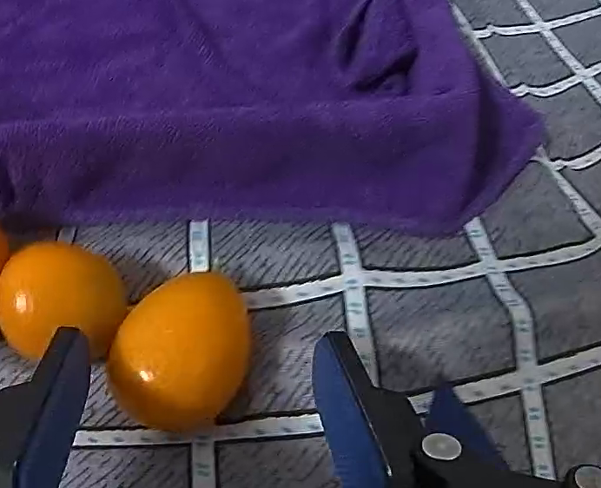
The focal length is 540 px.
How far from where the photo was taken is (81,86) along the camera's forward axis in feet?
0.626

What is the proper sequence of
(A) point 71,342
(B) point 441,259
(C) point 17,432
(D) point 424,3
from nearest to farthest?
(C) point 17,432
(A) point 71,342
(B) point 441,259
(D) point 424,3

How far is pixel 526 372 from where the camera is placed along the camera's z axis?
0.417ft

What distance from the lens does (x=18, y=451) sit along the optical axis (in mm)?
70

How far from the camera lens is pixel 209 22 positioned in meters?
0.211

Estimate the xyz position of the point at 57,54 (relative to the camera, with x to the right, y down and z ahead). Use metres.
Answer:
(-0.103, -0.082, 0.203)

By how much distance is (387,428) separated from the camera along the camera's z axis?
86 millimetres

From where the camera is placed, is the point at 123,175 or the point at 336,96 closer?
the point at 123,175

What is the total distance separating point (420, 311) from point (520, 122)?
7.8 cm

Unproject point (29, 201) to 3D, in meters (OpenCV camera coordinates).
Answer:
(-0.081, -0.012, 0.147)

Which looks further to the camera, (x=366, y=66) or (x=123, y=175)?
(x=366, y=66)

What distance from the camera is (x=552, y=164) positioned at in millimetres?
174

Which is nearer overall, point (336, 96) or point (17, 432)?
point (17, 432)

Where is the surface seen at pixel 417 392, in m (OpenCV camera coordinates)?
(0.030, 0.036, 0.127)

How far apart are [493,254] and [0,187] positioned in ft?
0.485

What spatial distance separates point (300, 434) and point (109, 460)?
4.7cm

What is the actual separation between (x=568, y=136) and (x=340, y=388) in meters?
0.139

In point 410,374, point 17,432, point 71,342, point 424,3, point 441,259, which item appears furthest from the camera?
point 424,3

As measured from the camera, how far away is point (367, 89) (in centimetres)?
18.1

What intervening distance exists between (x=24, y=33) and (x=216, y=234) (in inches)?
6.04

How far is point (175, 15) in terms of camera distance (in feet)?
0.704

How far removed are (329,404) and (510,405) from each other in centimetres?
5.1

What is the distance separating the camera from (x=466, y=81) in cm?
14.5
